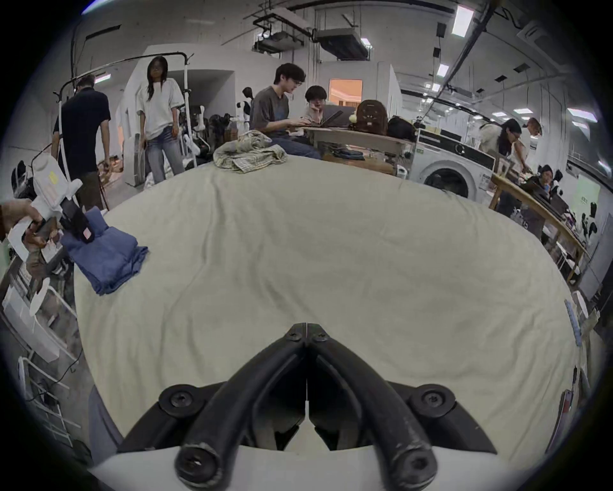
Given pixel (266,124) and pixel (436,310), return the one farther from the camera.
Pixel (266,124)
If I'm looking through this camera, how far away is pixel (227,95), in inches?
131.3 inches
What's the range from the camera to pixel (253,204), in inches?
17.3 inches
